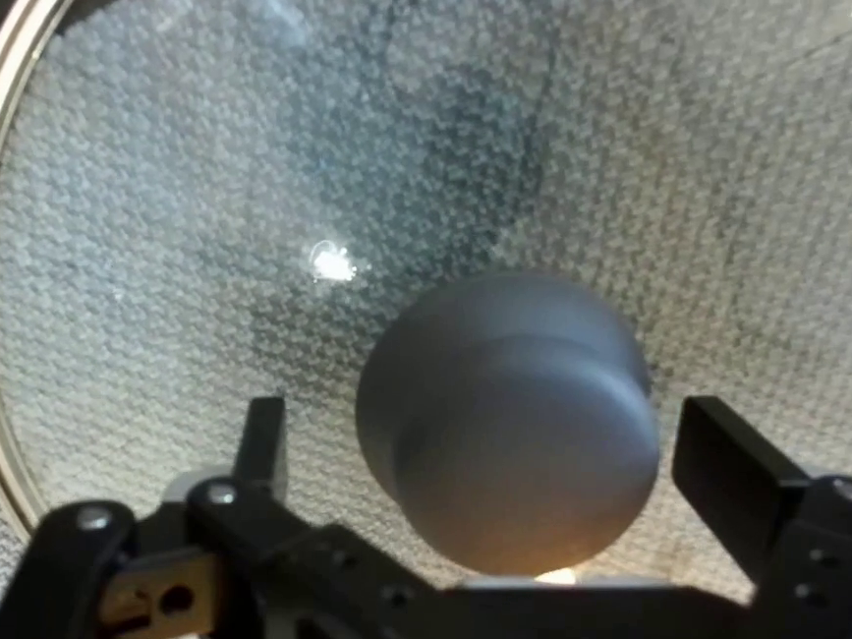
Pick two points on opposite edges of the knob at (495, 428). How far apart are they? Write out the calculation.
Real size ≈ 6.0 cm
Opposite edges: (367, 462), (648, 388)
Apparent size = √((648 - 367)² + (462 - 388)²) = 291 px
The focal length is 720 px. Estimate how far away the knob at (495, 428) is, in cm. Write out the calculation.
Depth = focal length · real size / apparent size = 720 · 6.0 / 291 = 14.8 cm
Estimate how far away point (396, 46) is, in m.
0.16
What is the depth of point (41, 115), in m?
0.17
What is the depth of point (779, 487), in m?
0.12
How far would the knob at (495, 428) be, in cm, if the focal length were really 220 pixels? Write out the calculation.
Depth = focal length · real size / apparent size = 220 · 6.0 / 291 = 4.5 cm
